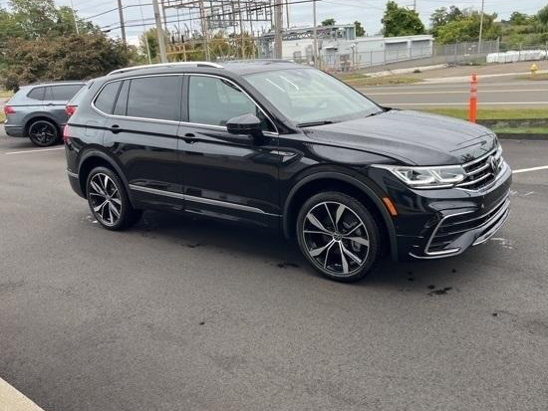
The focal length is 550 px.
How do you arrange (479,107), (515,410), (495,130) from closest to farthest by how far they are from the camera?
(515,410), (495,130), (479,107)

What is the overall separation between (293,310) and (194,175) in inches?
72.3

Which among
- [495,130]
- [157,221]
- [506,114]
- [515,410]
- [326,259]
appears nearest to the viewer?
[515,410]

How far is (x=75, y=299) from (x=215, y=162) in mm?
1688

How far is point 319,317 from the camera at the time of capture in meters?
4.01

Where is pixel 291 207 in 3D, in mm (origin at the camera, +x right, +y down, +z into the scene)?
(150, 17, 4721)

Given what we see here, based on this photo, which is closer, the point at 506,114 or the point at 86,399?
the point at 86,399

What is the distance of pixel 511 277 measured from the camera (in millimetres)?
4442

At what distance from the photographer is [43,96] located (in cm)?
1516

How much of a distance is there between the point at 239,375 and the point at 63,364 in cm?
120

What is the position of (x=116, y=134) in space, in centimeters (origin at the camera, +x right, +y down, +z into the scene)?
(-171, -77, 600)

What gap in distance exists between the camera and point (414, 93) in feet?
89.8

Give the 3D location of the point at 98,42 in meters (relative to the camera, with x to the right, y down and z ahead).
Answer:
(-8.17, -7.60, 25.70)

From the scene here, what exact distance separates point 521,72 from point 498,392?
42061 millimetres

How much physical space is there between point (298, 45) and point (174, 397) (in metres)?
61.7

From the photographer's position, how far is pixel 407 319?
3894 mm

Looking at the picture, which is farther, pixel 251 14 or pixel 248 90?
pixel 251 14

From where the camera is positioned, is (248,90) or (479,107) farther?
(479,107)

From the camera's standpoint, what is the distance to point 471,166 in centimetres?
417

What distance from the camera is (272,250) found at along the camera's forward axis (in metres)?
5.50

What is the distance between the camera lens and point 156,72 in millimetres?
5744

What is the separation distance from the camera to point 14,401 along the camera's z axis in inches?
121

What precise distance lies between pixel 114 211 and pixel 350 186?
3191 millimetres
